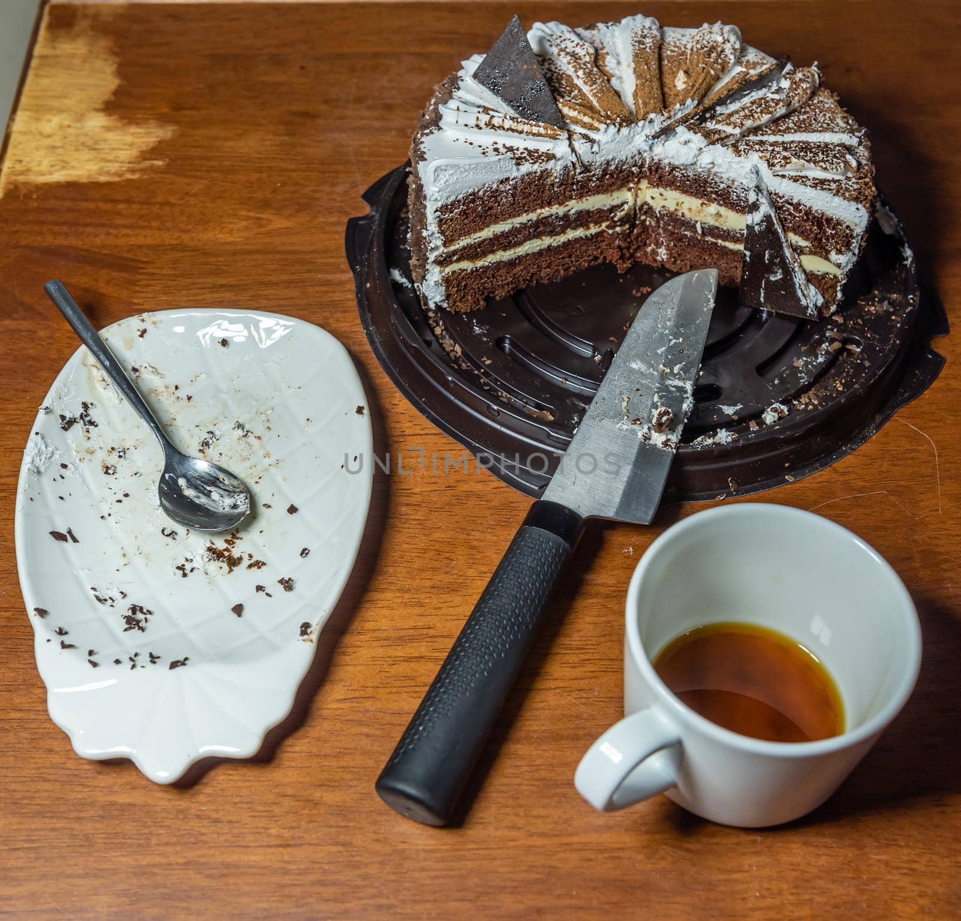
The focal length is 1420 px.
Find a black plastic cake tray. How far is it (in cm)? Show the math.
Pixel: (581, 328)
Edge pixels: (370, 338), (927, 381)
Apparent size = √((927 − 370)² + (381 − 338)²) = 559 px
Physical size ≈ 24.3 cm
Depth = focal length × physical size / apparent size = 1420 × 24.3 / 559 = 61.7 cm
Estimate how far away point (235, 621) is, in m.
0.556
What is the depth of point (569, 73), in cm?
63.6
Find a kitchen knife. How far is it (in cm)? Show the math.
Pixel: (549, 541)
Edge pixels: (403, 815), (714, 269)
Apparent size = √((714 − 403)² + (815 − 269)²) = 628 px
Physical size ≈ 24.5 cm
Depth = focal length × physical size / apparent size = 1420 × 24.5 / 628 = 55.4 cm
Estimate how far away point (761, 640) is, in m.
0.522
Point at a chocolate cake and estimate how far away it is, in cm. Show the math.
Pixel: (635, 165)
Edge pixels: (412, 161), (870, 173)
Apparent size = √((870 − 412)² + (173 − 161)²) = 458 px
Physical size ≈ 20.2 cm
Depth = focal length × physical size / apparent size = 1420 × 20.2 / 458 = 62.6 cm
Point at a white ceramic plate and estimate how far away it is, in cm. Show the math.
Pixel: (170, 579)
Edge pixels: (124, 756), (254, 314)
Apparent size = √((254 − 124)² + (756 − 314)²) = 461 px
Physical size ≈ 18.7 cm
Depth = focal length × physical size / apparent size = 1420 × 18.7 / 461 = 57.6 cm
